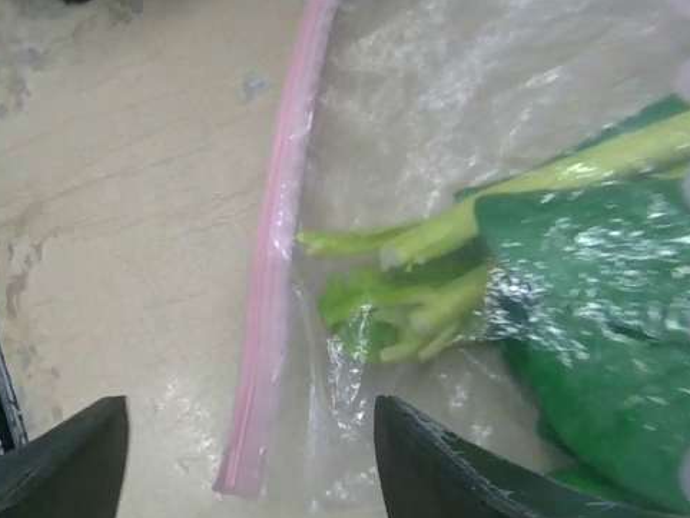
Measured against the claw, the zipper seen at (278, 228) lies right.
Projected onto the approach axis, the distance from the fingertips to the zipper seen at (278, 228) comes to 0.111 meters.
